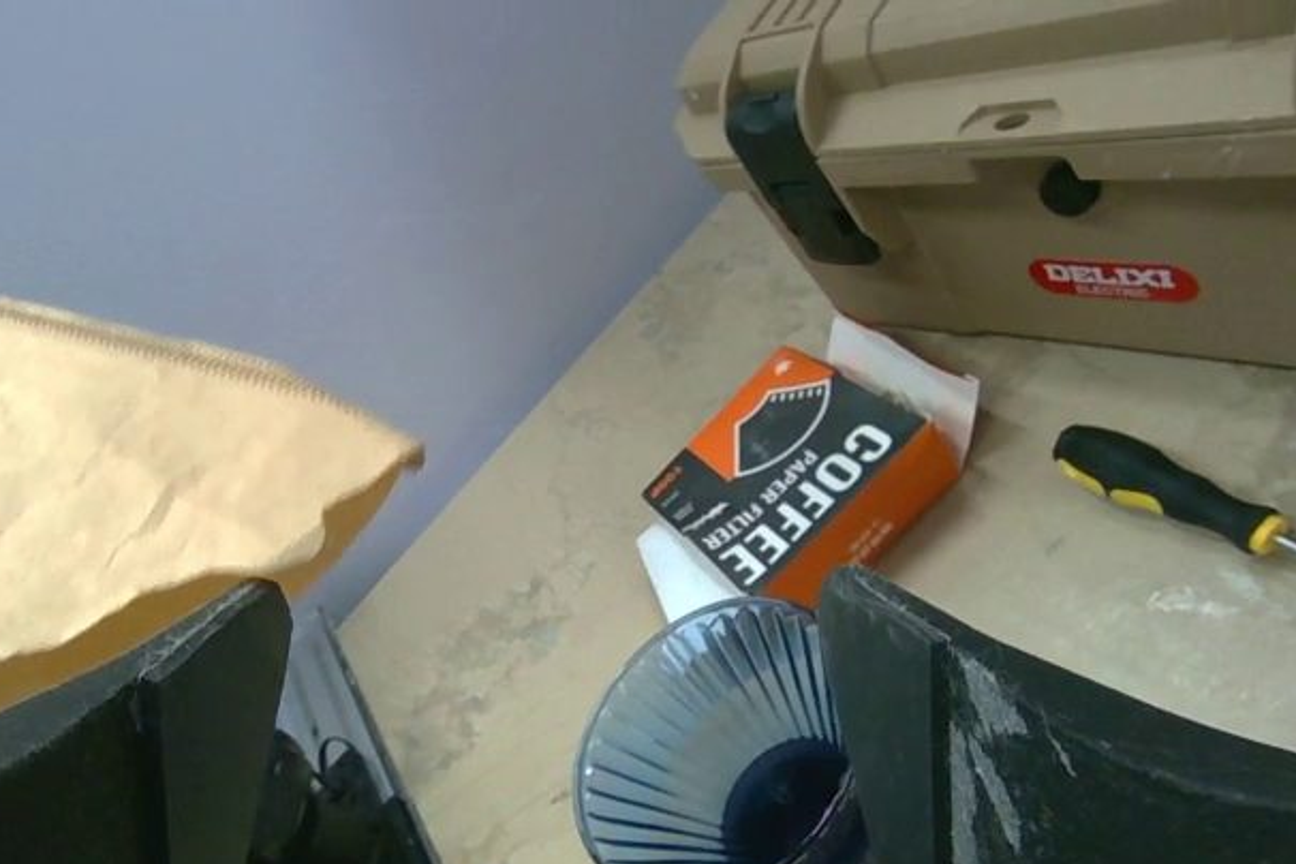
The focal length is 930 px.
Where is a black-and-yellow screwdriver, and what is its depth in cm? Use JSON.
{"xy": [1113, 460], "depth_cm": 42.7}
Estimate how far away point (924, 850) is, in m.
0.10
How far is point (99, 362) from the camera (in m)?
0.17
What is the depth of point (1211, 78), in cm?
30.8
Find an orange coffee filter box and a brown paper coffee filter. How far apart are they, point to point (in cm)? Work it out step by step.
Orange coffee filter box: at (815, 465), depth ≈ 51.2 cm
Brown paper coffee filter: at (93, 469), depth ≈ 15.2 cm
Gap across the image ≈ 22.4 cm
Depth gap = 51.2 − 15.2 = 36.0 cm
Total distance = √(gap across the image² + depth gap²) = √(22.4² + 36.0²) = 42.4 cm
